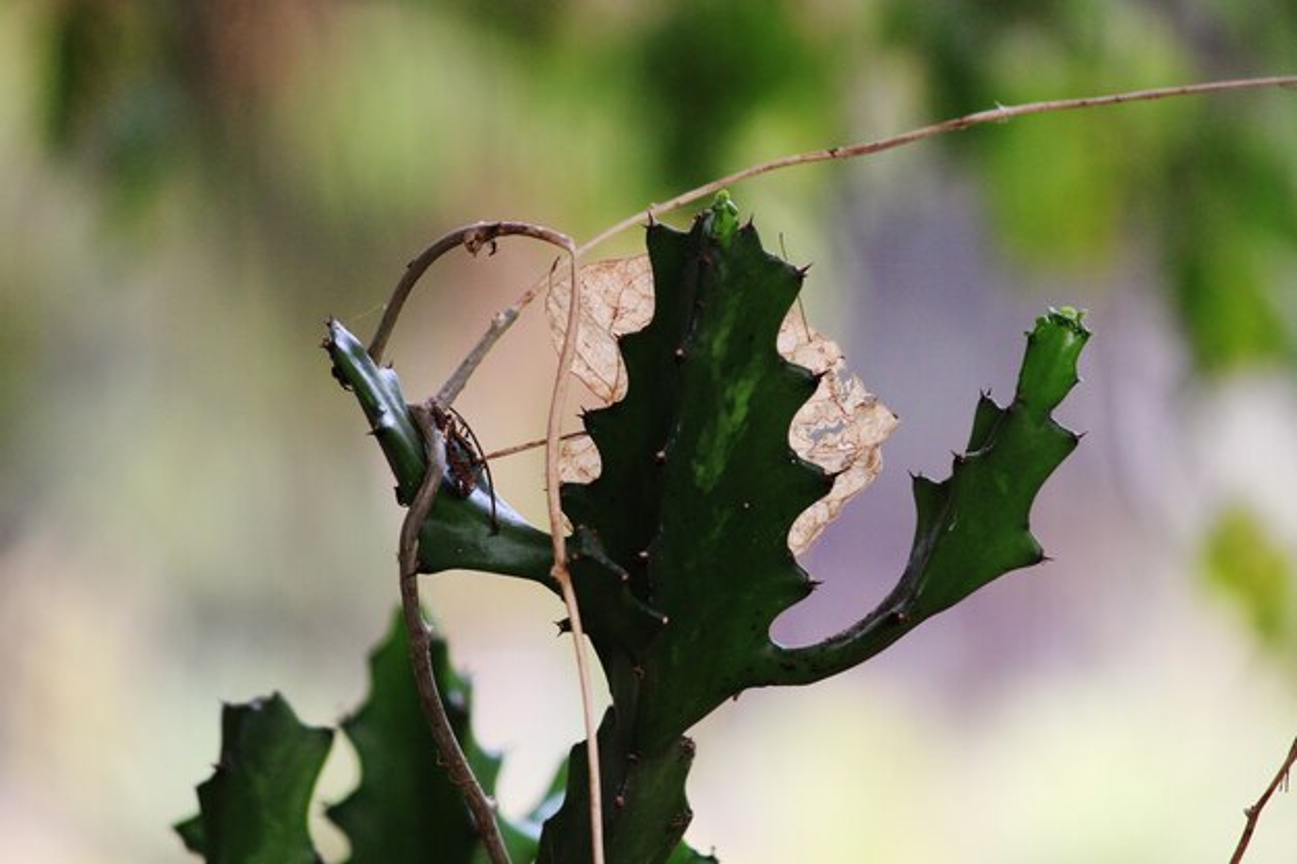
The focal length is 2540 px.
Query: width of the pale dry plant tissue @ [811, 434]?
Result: 7.8 centimeters
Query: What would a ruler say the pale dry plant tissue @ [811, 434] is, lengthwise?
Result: 11.0 centimeters
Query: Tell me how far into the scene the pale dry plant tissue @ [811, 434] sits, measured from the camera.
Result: 75.5 centimeters
